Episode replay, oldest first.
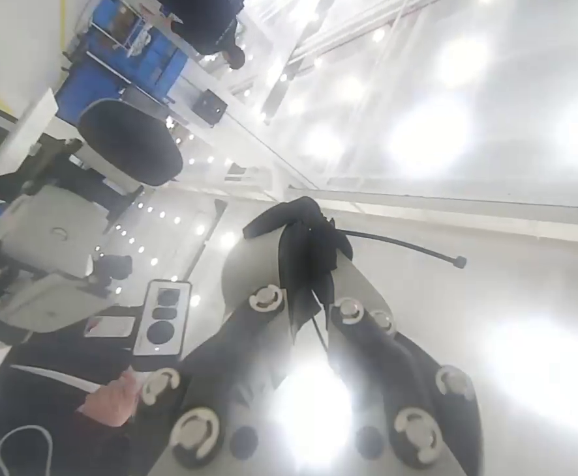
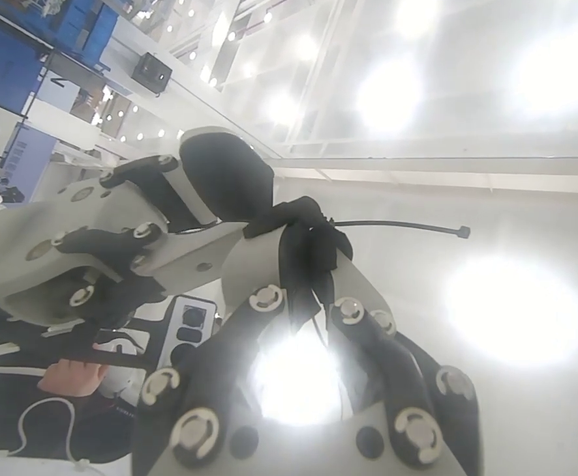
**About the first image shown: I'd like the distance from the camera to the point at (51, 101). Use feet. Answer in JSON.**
{"answer_ft": 6.2}

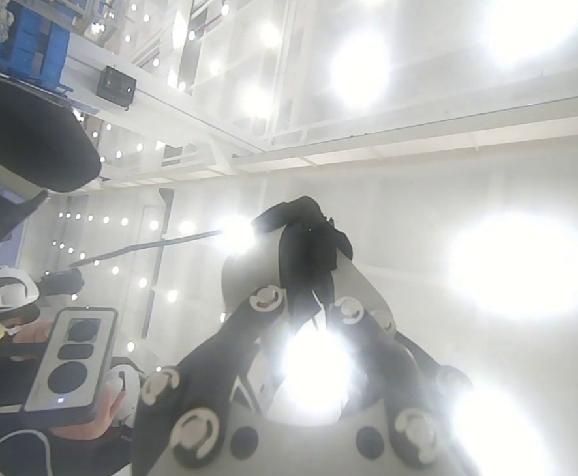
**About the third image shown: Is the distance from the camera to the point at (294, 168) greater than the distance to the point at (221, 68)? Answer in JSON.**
{"answer": false}

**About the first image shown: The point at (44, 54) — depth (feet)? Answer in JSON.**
{"answer_ft": 12.5}

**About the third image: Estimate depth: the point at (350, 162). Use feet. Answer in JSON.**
{"answer_ft": 22.5}

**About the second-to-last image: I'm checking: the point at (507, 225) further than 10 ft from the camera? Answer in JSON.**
{"answer": true}

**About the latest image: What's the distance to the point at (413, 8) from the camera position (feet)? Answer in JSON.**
{"answer_ft": 19.3}

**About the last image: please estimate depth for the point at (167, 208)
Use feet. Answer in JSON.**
{"answer_ft": 37.1}

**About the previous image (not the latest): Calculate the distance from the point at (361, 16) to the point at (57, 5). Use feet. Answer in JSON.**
{"answer_ft": 22.7}

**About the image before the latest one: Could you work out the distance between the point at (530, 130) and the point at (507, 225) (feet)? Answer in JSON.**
{"answer_ft": 5.5}

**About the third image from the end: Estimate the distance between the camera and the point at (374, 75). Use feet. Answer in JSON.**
{"answer_ft": 28.7}

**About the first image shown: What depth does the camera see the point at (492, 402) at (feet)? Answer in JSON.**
{"answer_ft": 14.6}

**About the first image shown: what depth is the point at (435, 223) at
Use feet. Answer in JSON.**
{"answer_ft": 19.6}

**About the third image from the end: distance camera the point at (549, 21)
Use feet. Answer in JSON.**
{"answer_ft": 18.4}

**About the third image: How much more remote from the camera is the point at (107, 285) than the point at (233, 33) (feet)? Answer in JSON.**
{"answer_ft": 5.0}

